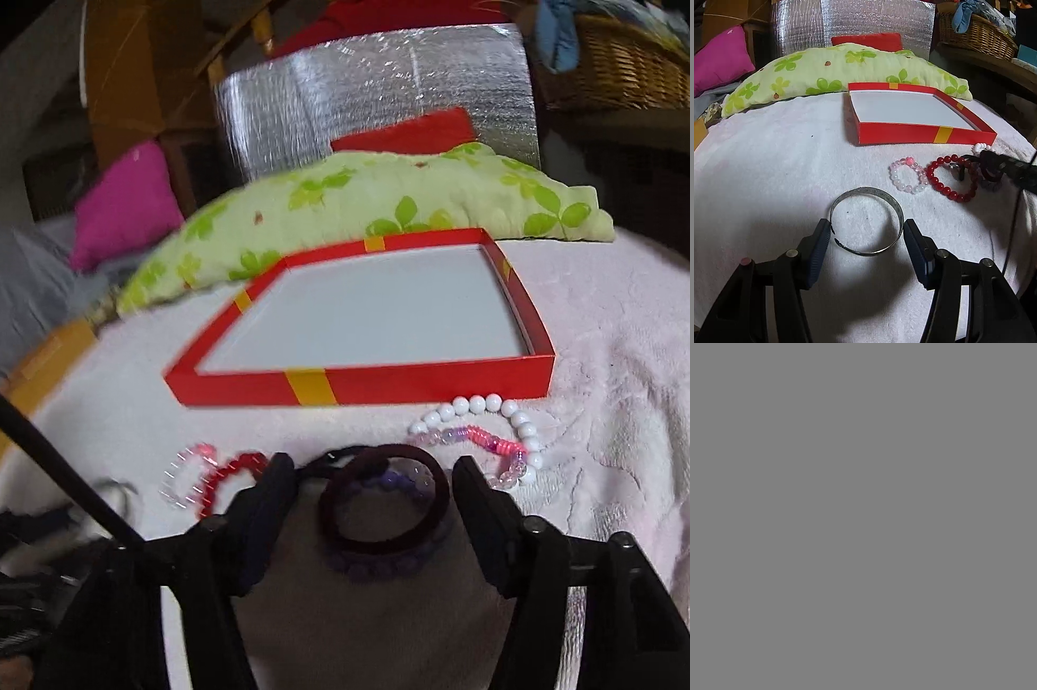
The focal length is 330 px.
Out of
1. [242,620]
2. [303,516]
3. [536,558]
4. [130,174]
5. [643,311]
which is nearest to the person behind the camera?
[536,558]

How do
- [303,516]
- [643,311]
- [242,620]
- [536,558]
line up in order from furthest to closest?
[643,311]
[303,516]
[242,620]
[536,558]

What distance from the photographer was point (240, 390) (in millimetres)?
208

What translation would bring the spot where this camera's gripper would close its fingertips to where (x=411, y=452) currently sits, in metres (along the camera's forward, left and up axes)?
(0.019, -0.020, -0.003)

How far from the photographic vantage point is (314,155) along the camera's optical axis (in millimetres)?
930

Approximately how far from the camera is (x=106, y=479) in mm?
190

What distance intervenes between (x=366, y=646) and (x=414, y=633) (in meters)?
0.019

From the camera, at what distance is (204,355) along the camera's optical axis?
0.899 ft

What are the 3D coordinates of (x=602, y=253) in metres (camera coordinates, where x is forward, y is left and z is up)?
(0.325, -0.342, 0.134)

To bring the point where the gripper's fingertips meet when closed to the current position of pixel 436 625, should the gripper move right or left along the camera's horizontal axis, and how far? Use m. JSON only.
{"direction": "right", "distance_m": 0.021}

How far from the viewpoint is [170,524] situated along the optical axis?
149mm

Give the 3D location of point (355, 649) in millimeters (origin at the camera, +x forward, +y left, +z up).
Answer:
(81, -1, -112)

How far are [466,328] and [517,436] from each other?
0.103m

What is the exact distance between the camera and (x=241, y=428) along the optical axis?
0.667 feet

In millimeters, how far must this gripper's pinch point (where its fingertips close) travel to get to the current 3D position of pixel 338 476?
28

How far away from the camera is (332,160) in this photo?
2.009 ft

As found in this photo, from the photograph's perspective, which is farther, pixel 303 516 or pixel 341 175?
pixel 341 175

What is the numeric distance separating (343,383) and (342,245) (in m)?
0.274

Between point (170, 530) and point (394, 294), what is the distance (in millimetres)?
260

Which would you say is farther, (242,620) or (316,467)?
(316,467)

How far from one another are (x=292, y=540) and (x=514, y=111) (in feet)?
3.520

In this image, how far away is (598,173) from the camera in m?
0.675

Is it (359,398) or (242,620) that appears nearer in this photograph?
(242,620)

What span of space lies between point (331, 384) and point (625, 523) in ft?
0.554

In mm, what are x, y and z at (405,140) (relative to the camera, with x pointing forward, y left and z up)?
(779, -158, 584)

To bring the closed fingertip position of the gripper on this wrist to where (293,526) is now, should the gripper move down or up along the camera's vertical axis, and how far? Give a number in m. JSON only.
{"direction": "down", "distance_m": 0.037}

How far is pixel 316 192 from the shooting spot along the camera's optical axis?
1.491 ft
